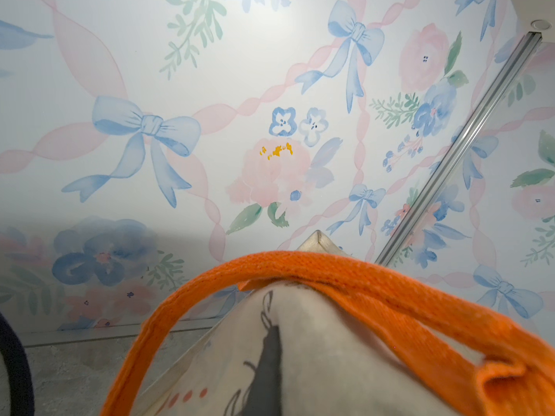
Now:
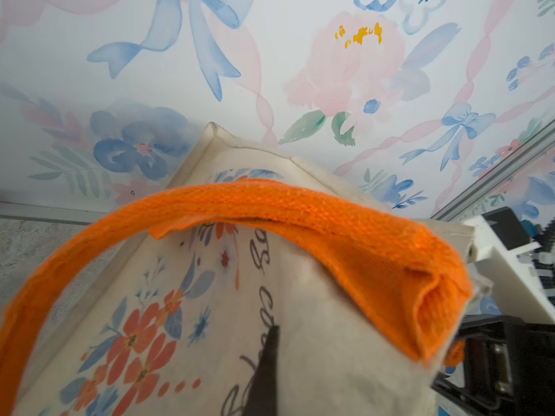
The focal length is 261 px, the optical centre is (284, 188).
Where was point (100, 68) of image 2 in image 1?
[72, 196]
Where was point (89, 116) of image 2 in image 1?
[54, 236]
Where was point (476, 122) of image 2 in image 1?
[373, 195]
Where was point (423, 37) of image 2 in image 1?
[320, 147]
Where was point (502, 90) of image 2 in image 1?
[382, 172]
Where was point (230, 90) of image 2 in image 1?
[183, 198]
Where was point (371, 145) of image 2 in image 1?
[302, 224]
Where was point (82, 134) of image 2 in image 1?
[43, 253]
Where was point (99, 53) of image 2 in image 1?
[73, 185]
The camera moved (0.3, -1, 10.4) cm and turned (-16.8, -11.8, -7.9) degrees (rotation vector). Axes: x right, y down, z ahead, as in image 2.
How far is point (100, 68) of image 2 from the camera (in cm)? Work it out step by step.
In image 1: (72, 196)
Lens distortion: small, but non-square pixels can throw off triangulation
Estimated depth: about 30.8 cm
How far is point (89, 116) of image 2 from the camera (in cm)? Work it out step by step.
In image 1: (54, 236)
Lens distortion: small
With the camera's turn undone = (54, 236) rotated by (16.8, 11.8, 7.9) degrees = (136, 133)
Shift in x = 136 - 89 = 47 px
Pixels from centre = 136 - 284 = -148 px
Depth = (focal length * move right - pixels from centre * move ahead) / shift = (261 * 0.3 - (-148) * 10.4) / 47 = (78.3 - (-1539.2)) / 47 = 1617.5 / 47 = 34.4 cm
